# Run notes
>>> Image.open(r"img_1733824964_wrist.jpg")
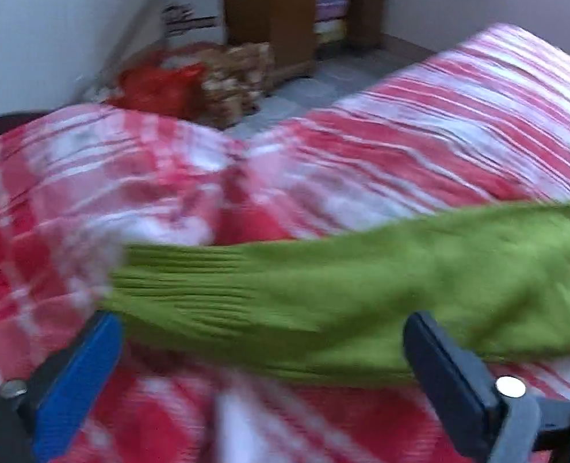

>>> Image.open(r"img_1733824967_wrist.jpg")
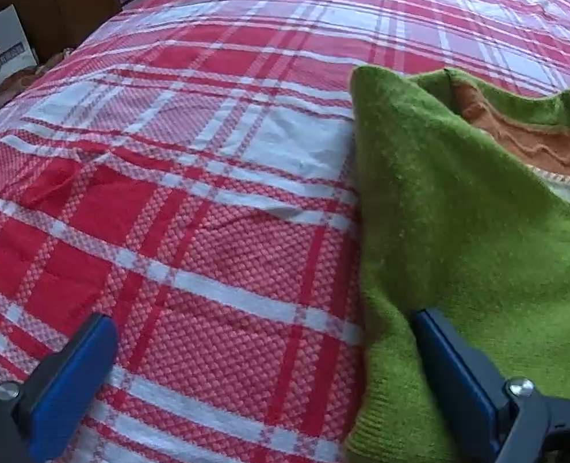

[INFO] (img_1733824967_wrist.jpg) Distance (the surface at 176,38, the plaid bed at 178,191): 17 cm.
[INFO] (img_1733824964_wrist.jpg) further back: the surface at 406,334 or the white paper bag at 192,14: The white paper bag at 192,14.
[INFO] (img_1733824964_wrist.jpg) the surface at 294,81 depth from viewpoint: 164 cm.
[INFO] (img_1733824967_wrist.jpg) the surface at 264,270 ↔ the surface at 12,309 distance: 10 cm.
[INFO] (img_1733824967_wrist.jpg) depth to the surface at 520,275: 11 cm.
